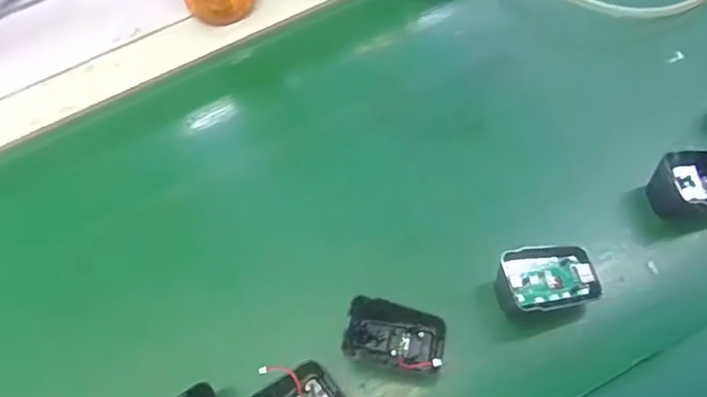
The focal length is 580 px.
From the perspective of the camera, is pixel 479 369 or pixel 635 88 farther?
pixel 635 88

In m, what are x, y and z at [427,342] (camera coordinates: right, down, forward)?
(0.052, 0.101, 0.407)

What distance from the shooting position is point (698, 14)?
1.550ft

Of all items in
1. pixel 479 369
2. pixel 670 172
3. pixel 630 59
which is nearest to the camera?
pixel 670 172

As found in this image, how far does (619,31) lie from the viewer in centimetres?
51.3

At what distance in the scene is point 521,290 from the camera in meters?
0.394

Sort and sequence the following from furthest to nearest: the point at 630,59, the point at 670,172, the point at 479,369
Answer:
1. the point at 630,59
2. the point at 479,369
3. the point at 670,172

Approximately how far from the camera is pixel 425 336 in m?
0.407

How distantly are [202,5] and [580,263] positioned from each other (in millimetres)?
388

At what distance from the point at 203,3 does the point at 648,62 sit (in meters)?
0.398

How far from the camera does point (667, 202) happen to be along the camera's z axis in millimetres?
440

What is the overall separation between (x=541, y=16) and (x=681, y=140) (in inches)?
6.49

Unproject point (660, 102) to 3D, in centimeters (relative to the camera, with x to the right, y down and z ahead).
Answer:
(26.8, -8.4, 50.6)

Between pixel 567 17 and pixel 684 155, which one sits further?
pixel 567 17

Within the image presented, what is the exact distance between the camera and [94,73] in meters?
0.532

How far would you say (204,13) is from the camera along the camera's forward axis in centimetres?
53.2

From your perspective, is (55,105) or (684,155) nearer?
(684,155)

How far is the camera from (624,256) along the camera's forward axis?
1.419ft

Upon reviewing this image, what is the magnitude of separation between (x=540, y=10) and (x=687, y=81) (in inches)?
5.54

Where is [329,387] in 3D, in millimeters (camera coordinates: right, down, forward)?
(-17, 129, 395)

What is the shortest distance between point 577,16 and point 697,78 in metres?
0.115

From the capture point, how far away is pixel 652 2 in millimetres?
537

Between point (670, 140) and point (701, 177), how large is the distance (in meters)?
0.078
